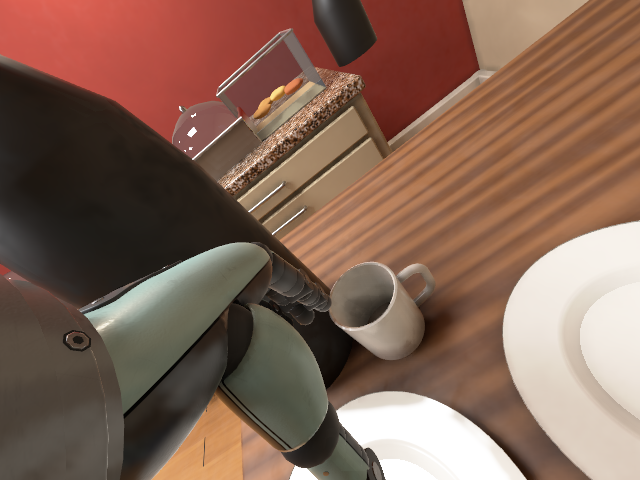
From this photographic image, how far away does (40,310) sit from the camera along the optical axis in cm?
4.7

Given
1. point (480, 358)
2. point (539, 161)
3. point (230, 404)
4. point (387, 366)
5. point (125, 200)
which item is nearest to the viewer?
point (230, 404)

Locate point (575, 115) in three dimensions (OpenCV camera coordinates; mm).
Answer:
(387, -188, 442)

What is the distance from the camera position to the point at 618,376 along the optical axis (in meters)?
0.245

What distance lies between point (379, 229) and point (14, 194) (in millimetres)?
460

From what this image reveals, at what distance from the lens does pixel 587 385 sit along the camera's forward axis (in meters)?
0.247

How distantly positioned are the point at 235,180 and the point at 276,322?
105.1 cm

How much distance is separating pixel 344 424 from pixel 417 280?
0.683 ft

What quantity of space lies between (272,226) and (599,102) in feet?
3.286

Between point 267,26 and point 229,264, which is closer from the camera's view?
point 229,264

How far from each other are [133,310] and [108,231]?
190 mm

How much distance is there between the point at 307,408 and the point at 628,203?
1.416 ft

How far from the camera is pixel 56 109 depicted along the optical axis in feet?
0.671

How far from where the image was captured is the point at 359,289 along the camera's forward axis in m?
0.394

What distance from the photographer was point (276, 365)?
0.277 ft

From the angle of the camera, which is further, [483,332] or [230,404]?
[483,332]

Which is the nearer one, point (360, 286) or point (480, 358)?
point (480, 358)

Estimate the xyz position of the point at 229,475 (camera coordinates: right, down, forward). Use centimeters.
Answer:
(-43.1, 112.0, 138.9)

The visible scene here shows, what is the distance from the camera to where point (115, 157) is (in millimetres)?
219

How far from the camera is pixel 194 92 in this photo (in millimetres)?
1793

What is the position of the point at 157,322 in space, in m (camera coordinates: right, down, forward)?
(-0.036, 0.018, 0.064)

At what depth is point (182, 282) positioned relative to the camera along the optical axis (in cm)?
7.9

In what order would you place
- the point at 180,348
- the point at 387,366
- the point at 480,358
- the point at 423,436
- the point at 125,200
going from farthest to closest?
the point at 387,366 → the point at 480,358 → the point at 423,436 → the point at 125,200 → the point at 180,348
